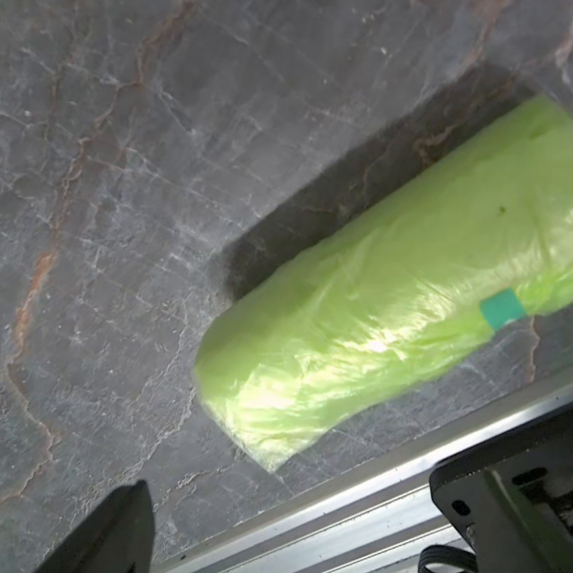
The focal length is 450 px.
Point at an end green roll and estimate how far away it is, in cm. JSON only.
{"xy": [507, 232], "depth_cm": 12.2}
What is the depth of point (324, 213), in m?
0.171
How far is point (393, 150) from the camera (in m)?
0.159
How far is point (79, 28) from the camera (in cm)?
15.2
